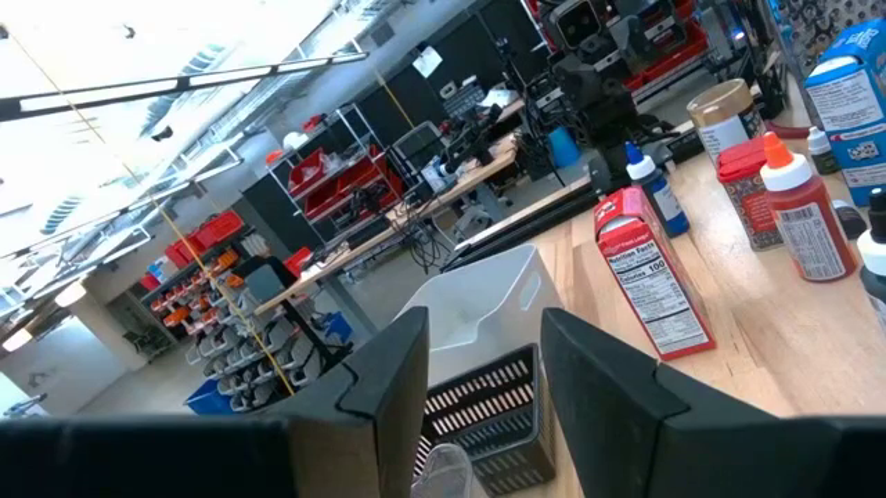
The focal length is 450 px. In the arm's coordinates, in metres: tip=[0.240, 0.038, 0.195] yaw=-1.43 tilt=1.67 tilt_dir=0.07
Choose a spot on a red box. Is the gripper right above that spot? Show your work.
Red box: pixel (631, 240)
Going straight down, the gripper lands: below the image
Error right in the image ~ 0.092 m
Error up in the image ~ 0.208 m
Image right, in the arm's axes = (cos(yaw), sin(yaw)) = (cos(-1.43), sin(-1.43)) = (0.140, -0.990)
Image up, in the arm's axes = (-sin(yaw), cos(yaw)) = (0.990, 0.140)
Move = error right * image right + error up * image up = 0.092 * (0.140, -0.990) + 0.208 * (0.990, 0.140) = (0.219, -0.062) m
New position = tip + move = (0.240, 0.038) + (0.219, -0.062) = (0.459, -0.024) m
Distance to move = sqrt(0.219**2 + (-0.062)**2) = 0.228 m
Lined up (within 0.02 m)? 0.228 >= 0.02, so no
